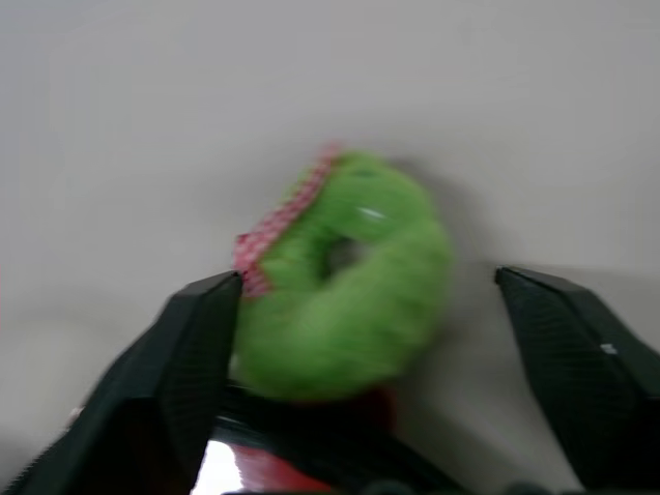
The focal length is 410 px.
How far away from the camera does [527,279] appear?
9.0 cm

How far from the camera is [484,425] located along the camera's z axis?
0.316 feet

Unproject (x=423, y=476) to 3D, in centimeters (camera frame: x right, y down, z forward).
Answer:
(1.9, 4.7, 8.3)

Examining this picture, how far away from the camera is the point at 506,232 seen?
0.380 ft

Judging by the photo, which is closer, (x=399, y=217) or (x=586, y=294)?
(x=586, y=294)

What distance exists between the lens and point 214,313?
0.082m

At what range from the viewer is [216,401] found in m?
0.081

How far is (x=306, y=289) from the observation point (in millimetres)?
108

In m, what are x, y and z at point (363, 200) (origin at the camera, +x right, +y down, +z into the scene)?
(0.009, -0.013, 0.115)

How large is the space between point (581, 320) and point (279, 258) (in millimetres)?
71

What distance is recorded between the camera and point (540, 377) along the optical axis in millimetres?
84

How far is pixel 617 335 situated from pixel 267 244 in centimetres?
8.0

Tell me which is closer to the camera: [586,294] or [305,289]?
[586,294]

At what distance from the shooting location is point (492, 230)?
4.62 inches

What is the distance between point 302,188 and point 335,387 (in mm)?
58

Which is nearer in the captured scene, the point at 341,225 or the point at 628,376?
the point at 628,376
